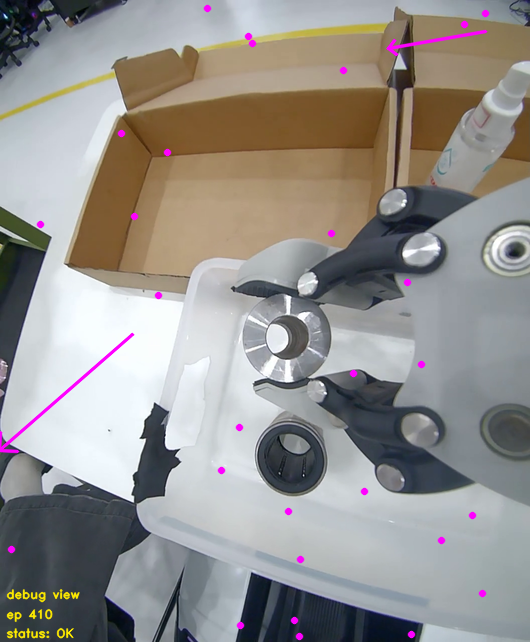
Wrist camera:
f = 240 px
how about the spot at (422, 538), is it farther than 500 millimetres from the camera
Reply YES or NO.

NO

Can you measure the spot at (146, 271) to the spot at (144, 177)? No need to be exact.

148 millimetres

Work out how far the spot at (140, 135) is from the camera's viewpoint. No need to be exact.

310 millimetres

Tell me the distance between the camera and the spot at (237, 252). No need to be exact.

284 millimetres

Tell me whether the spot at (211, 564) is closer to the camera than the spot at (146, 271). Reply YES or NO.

NO

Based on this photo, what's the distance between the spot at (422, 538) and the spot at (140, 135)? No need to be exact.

556 millimetres

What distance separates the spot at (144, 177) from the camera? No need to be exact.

334 millimetres

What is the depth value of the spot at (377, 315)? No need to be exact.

205 millimetres

